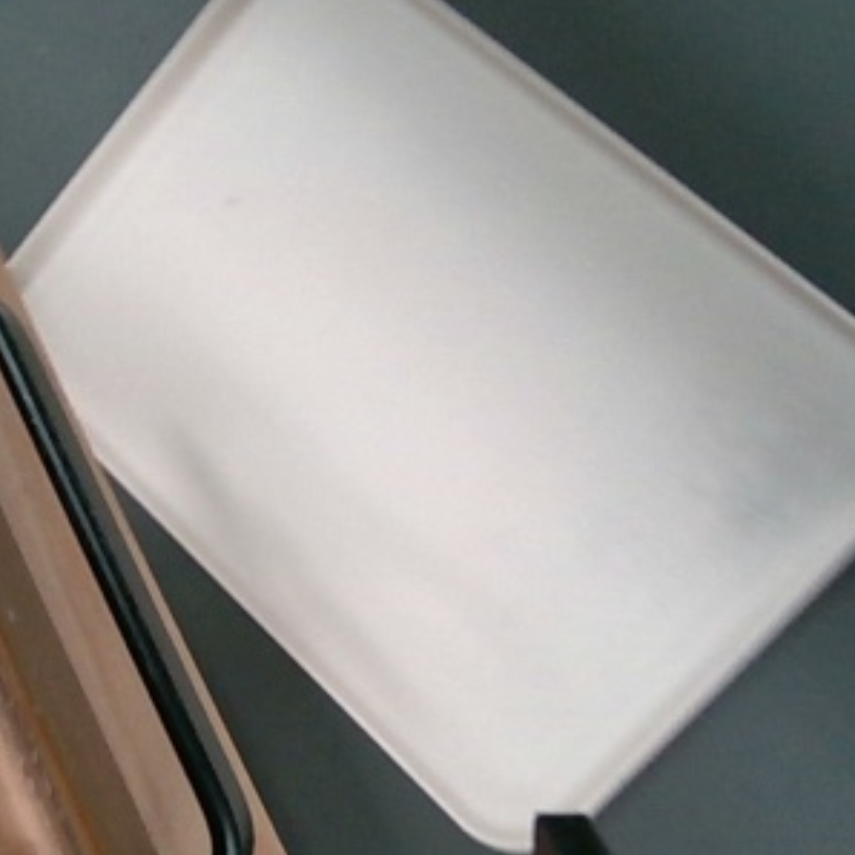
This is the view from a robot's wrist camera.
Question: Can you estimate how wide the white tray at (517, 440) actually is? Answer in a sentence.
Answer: The breadth of the white tray at (517, 440) is about 11 inches.

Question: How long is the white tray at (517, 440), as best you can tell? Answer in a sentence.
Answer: The physical length of the white tray at (517, 440) comes to roughly 15 inches.

